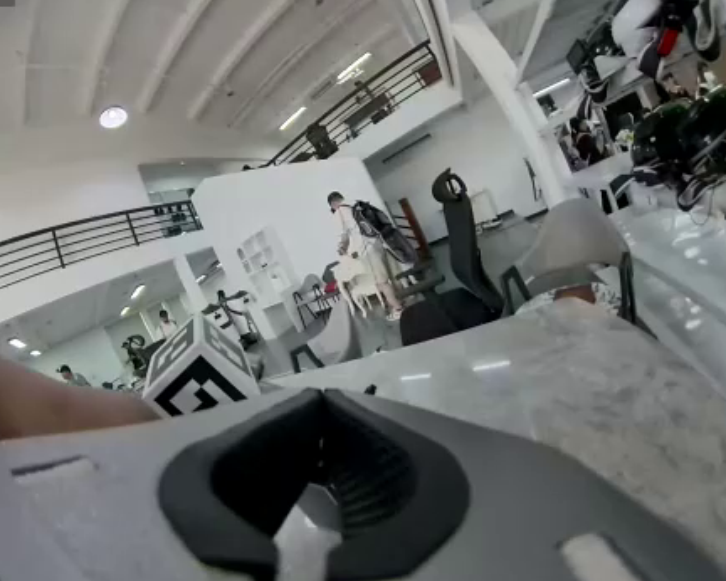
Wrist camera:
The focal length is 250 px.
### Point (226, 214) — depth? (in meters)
Roughly 4.617 meters.

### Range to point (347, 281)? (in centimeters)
Close to 375.2 centimeters.

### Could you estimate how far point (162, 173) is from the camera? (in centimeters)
I'd estimate 489.4 centimeters.

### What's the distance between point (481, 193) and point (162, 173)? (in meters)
Roughly 7.805 meters in a straight line.

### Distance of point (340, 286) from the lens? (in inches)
Approximately 149.3 inches.

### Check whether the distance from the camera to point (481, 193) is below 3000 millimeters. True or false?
False.

